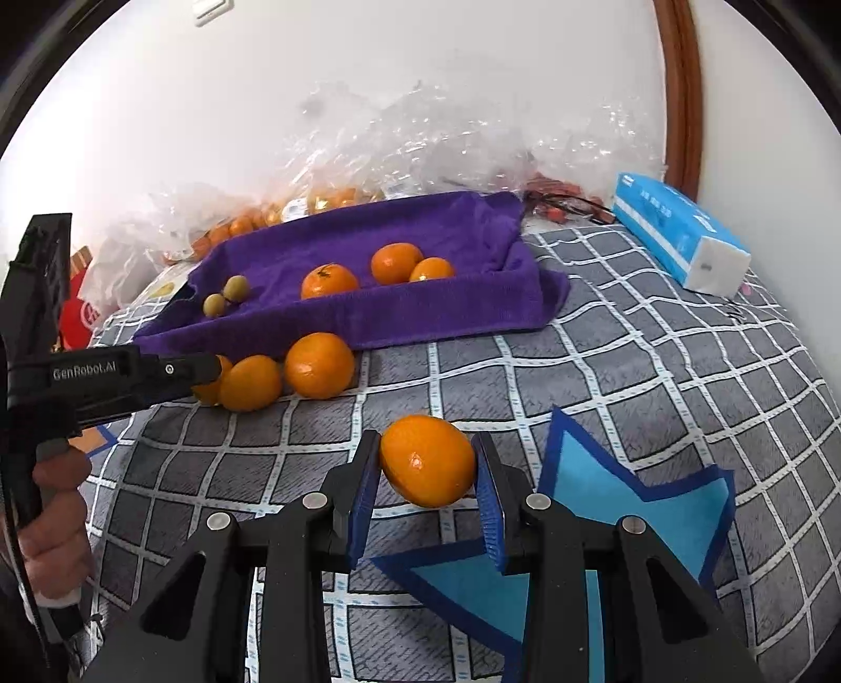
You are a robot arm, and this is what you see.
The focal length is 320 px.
Estimate how far from the lens the blue tissue pack at <649, 209> is. Answer in cm.
The depth is 23.5 centimeters.
Straight-line distance, the purple towel at <498, 290> to the orange at <427, 458> in cm?
Looks like 12.5 centimeters.
Judging by the image, how wide do you think the orange at <427, 458> is in cm?
Around 3.1 centimeters across.
Of the purple towel at <498, 290> and the orange at <427, 458>, which sits deeper in the scene?
The purple towel, it's more distant.
